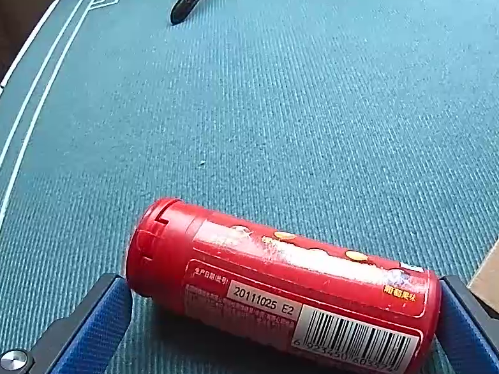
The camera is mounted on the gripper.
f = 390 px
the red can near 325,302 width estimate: 31 mm
